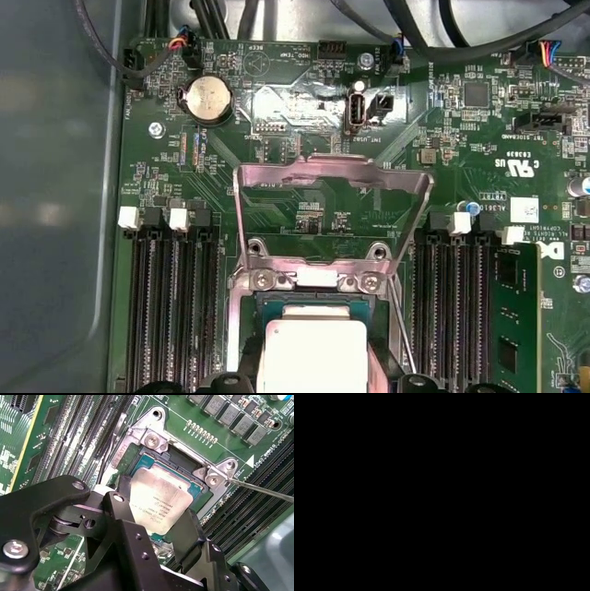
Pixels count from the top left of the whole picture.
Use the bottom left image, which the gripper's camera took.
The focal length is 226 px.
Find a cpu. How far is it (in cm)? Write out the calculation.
Location: (159, 499)
Edge pixels: (130, 482), (183, 513)
Span in the image = √((183 − 130)² + (513 − 482)²) = 61 px
Real span ≈ 4.3 cm
Depth = focal length × real span ÷ span in the image = 226 × 4.3 ÷ 61 = 15.9 cm
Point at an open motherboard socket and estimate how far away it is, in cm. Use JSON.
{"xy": [154, 438], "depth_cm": 13.1}
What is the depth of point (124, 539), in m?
0.084
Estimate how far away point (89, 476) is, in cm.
14.8
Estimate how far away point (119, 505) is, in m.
0.108
